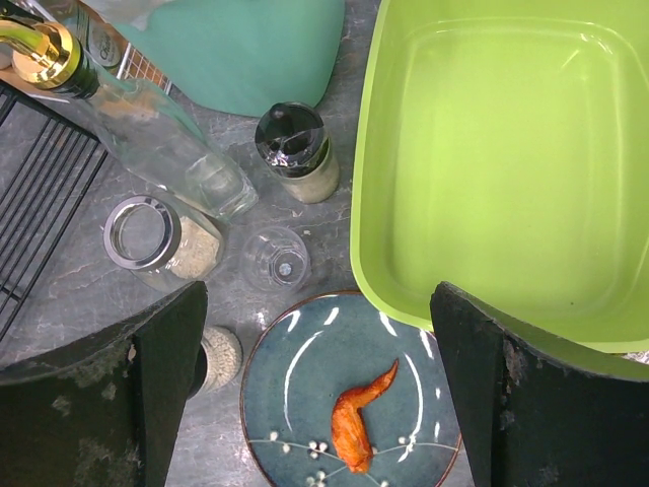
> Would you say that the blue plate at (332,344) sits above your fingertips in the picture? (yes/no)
No
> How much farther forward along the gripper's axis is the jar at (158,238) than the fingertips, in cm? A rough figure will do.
15
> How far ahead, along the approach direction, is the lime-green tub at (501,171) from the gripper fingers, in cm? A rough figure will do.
24
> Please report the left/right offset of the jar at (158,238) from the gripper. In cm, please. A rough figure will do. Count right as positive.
-14
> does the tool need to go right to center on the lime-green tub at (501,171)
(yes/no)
Yes
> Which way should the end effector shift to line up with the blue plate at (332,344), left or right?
right
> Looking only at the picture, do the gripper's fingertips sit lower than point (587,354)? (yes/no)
No
